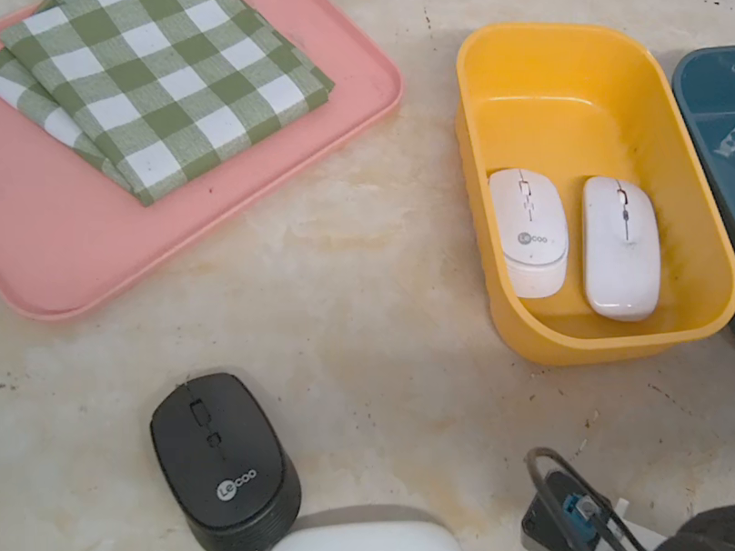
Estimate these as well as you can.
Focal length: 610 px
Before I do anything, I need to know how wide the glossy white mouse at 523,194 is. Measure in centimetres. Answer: 4.9
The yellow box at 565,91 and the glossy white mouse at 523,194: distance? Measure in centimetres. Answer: 12.3
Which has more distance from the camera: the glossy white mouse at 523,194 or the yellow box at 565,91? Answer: yellow box
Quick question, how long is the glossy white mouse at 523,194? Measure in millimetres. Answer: 92
